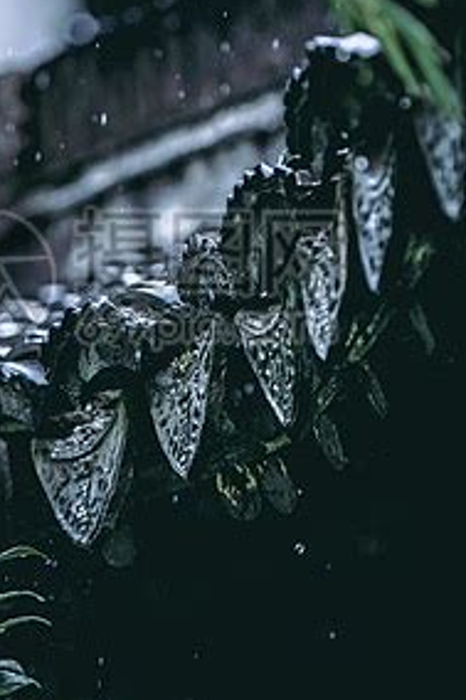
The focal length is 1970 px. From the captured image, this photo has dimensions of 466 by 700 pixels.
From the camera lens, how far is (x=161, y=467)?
3477mm

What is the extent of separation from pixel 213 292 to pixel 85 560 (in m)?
0.91

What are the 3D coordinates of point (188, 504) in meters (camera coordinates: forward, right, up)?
(3.66, -0.08, -0.28)

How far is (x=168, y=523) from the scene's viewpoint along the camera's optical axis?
3.75m

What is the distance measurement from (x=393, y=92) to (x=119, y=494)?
1104mm

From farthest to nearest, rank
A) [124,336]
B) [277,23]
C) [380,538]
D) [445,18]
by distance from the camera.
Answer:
[277,23], [380,538], [124,336], [445,18]

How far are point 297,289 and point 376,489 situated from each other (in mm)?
808

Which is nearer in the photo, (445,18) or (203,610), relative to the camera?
(445,18)

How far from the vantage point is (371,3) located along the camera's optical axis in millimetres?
2586

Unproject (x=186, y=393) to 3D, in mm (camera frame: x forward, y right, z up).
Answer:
(3269, -78, -71)

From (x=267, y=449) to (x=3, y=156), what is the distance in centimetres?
484

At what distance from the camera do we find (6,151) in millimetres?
7920

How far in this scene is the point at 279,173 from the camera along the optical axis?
2977 millimetres

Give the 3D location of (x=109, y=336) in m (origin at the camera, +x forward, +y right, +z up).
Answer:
(3.39, -0.21, 0.02)

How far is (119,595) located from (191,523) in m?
0.32

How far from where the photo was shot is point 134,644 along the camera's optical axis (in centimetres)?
421

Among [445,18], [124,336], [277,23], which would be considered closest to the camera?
[445,18]

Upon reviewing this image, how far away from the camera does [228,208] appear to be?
3.17 metres

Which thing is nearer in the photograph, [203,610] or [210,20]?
[203,610]

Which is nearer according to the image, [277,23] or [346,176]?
[346,176]

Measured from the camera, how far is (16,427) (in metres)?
3.67

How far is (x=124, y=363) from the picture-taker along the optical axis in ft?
11.0

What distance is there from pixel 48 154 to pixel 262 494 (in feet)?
14.5
